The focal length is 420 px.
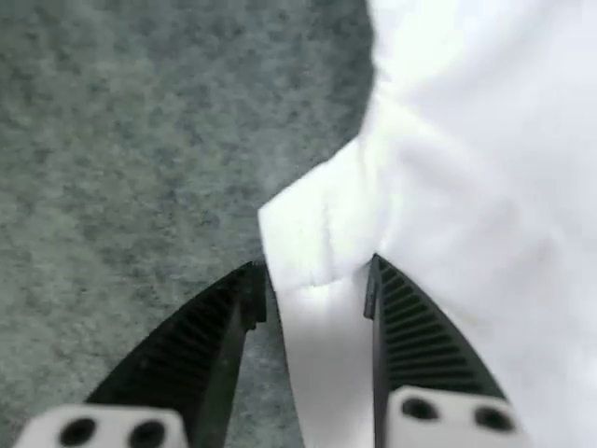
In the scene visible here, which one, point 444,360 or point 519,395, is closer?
point 444,360

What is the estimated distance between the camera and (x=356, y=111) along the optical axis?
0.097m

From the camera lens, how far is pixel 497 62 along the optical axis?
9.1 cm

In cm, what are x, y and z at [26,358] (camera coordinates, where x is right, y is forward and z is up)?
(-9.0, 14.3, -4.7)

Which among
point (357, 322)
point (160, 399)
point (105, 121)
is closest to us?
point (160, 399)

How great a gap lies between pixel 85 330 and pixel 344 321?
82mm

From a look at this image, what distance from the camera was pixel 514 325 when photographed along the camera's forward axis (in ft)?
0.400

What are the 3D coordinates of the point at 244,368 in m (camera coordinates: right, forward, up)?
(-0.016, 0.138, -0.048)

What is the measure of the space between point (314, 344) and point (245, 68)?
0.083 m

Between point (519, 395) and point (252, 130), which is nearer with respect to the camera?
point (252, 130)

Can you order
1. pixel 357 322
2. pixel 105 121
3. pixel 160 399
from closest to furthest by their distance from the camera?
1. pixel 160 399
2. pixel 105 121
3. pixel 357 322

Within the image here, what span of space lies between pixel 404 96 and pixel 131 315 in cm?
10.0

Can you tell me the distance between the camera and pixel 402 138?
0.100 meters

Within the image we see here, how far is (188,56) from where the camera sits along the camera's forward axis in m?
0.094

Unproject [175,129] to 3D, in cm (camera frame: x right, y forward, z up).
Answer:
(-2.8, 10.2, 2.2)

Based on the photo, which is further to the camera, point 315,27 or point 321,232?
point 321,232

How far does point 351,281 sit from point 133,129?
70mm

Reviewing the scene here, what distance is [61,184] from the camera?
0.111 metres

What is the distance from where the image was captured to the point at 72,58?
0.314 ft

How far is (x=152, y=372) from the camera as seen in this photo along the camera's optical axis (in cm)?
8.8

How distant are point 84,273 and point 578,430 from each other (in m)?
0.166

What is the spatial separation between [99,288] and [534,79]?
126mm

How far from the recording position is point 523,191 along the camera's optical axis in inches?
4.08
